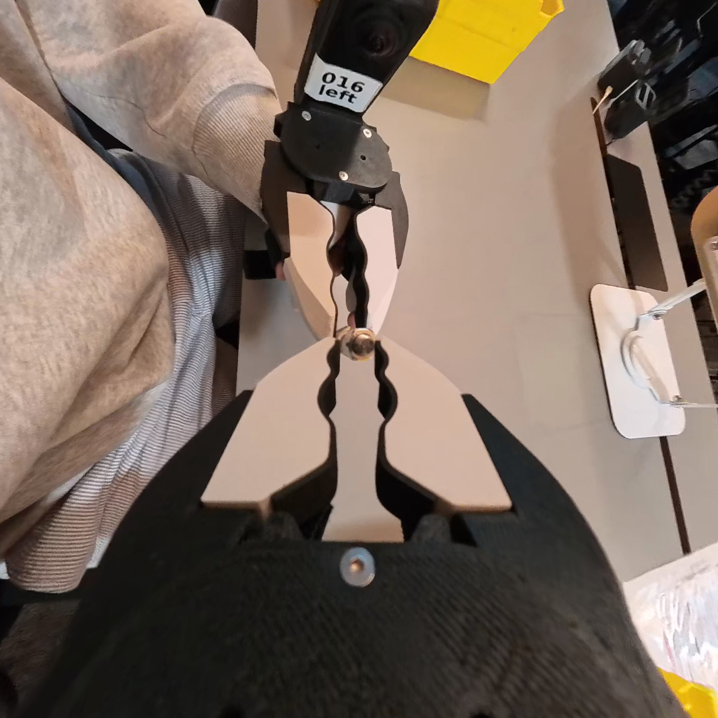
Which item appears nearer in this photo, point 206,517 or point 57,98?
point 206,517

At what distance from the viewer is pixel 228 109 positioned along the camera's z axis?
20.9 cm

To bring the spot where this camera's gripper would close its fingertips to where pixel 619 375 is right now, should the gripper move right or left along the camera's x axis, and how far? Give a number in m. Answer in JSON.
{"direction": "right", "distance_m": 0.371}

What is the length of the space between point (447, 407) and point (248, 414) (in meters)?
0.06

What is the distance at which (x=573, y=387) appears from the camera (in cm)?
39.7

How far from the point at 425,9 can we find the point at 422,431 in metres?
0.17

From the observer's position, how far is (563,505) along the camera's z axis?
65mm

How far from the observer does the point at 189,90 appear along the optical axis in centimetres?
20.0

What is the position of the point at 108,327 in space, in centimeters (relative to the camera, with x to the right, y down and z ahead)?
(-15.1, -1.9, 18.1)

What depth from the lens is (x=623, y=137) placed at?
56.5cm

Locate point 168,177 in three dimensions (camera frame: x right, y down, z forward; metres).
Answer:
(-0.206, -0.196, 0.325)

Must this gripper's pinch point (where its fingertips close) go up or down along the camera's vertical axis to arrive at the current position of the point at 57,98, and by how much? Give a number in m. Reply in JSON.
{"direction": "up", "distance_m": 0.173}

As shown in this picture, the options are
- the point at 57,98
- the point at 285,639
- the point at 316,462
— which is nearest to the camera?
the point at 285,639

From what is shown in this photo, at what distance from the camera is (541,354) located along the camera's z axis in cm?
38.8

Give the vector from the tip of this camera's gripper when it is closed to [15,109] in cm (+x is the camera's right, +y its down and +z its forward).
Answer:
(-17.3, -11.9, 0.7)

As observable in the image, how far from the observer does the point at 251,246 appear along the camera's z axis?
0.917ft

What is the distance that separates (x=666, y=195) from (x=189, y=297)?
2.22 meters

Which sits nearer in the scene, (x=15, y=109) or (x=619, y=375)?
(x=15, y=109)

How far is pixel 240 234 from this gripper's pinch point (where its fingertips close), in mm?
294

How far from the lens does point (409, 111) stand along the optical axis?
384 millimetres

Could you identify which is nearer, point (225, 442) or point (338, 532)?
point (225, 442)

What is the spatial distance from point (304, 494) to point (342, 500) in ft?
0.73

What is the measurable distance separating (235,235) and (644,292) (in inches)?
24.57

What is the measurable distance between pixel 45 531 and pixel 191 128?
0.32 meters

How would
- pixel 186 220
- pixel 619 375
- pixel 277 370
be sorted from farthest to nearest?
pixel 619 375 > pixel 186 220 > pixel 277 370

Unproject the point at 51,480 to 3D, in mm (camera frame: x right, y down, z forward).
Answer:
(-222, 88, 218)

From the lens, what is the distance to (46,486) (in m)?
0.22
